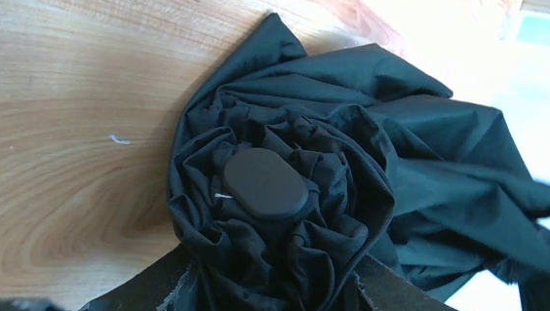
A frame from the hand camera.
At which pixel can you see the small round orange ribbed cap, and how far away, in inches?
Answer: I'd need a view that shows the small round orange ribbed cap, and this one doesn't.
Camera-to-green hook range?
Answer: There isn't a green hook in this view.
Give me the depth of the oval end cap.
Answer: 4.3 inches
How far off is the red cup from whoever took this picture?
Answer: I'd need a view that shows the red cup, and this one doesn't.
